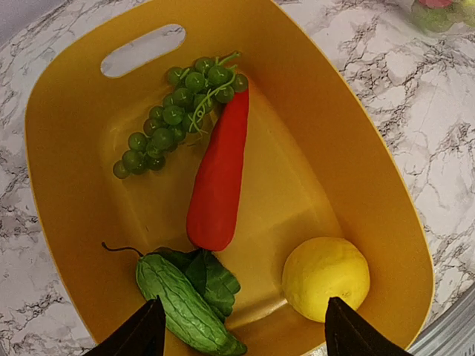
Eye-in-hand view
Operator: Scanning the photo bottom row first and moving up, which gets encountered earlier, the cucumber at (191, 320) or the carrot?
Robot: the cucumber
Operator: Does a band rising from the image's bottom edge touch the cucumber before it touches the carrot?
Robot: yes
